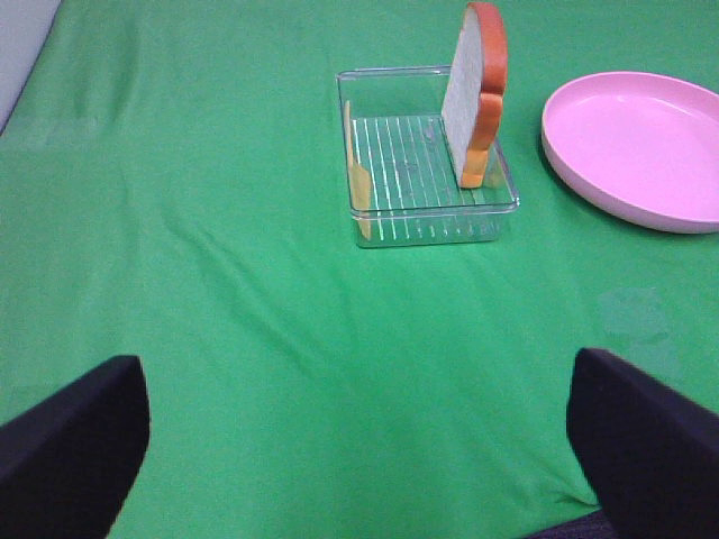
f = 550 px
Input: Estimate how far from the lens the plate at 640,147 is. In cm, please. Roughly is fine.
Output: 54 centimetres.
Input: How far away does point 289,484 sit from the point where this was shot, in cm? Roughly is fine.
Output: 34 centimetres.
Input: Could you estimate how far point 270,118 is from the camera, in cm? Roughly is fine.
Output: 56 centimetres.
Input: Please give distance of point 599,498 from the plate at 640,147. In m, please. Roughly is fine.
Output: 0.50 metres.
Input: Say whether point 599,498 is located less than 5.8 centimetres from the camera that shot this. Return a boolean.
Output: False
